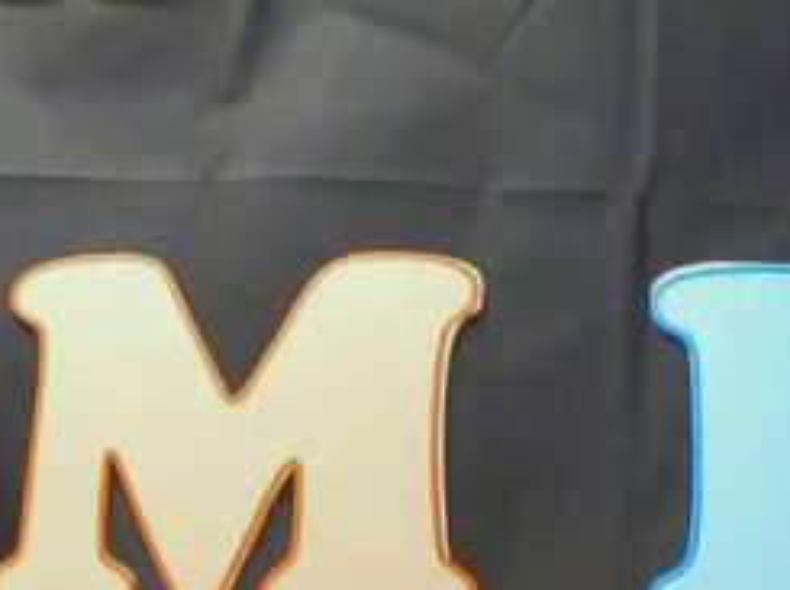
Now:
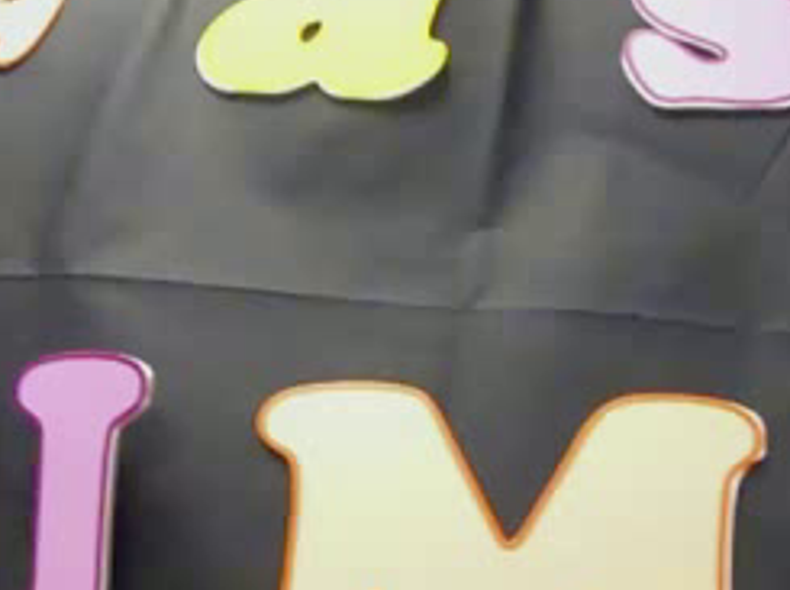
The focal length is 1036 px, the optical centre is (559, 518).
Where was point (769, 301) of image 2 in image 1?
[498, 161]
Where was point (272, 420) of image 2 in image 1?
[22, 294]
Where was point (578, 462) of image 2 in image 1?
[299, 320]
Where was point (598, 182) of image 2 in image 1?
[340, 56]
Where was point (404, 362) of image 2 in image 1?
[147, 235]
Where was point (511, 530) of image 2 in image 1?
[235, 386]
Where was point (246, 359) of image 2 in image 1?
[7, 242]
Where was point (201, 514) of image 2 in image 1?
out of view
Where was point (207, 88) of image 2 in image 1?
out of view
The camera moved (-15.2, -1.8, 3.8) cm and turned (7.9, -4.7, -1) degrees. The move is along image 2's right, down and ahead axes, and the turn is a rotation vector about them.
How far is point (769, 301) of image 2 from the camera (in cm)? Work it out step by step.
In image 1: (498, 161)
Lens distortion: too large to triangulate
Depth by eye ≈ 81.3 cm
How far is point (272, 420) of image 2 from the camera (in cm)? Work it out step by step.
In image 1: (22, 294)
Lens distortion: too large to triangulate
Depth by eye ≈ 75.7 cm
